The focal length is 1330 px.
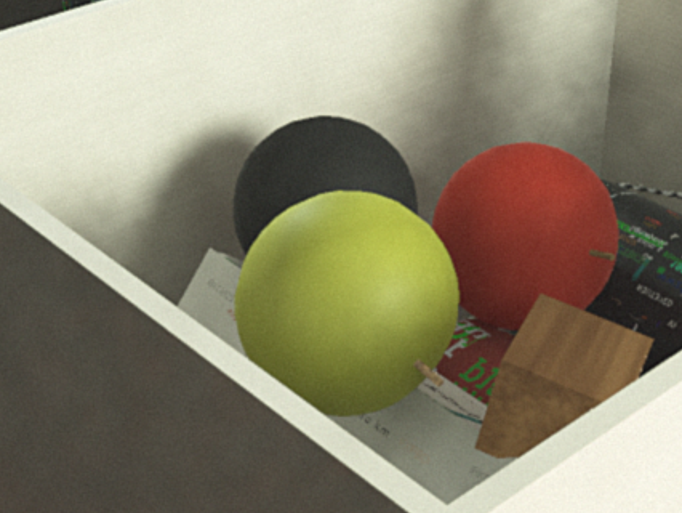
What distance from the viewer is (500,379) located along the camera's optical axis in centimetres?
37.8

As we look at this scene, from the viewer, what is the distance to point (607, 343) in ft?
1.27

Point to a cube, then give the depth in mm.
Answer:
[556,375], 372 mm

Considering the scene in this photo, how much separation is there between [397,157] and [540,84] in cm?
18.4

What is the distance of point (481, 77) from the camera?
596mm

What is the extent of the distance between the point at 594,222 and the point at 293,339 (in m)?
0.17

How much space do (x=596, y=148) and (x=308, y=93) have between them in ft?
0.69

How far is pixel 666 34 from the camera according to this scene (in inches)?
24.71

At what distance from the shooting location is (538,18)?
607 mm

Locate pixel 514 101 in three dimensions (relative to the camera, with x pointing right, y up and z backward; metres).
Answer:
(0.081, 0.072, -0.620)

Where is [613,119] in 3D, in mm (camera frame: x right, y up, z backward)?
(139, 70, -673)

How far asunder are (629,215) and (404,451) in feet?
0.68

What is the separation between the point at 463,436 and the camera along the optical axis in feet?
1.32

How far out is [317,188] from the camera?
44.6 cm

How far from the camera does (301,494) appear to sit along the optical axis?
27.1cm
